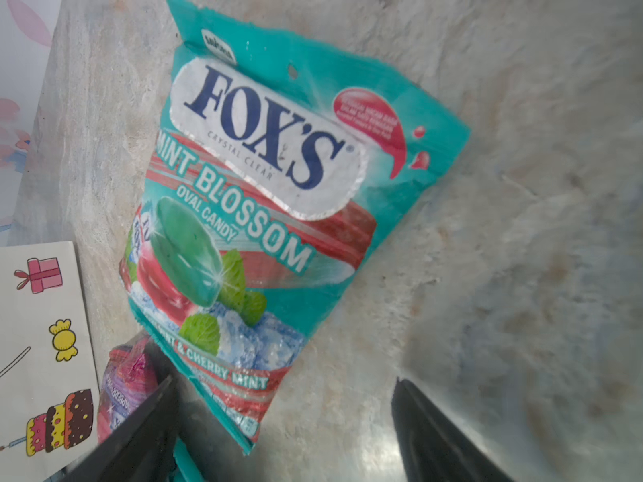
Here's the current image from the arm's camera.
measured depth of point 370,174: 3.6 in
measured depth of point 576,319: 3.4 in
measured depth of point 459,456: 2.8 in
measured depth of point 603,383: 3.3 in
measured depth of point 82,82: 9.0 in
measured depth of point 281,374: 4.2 in
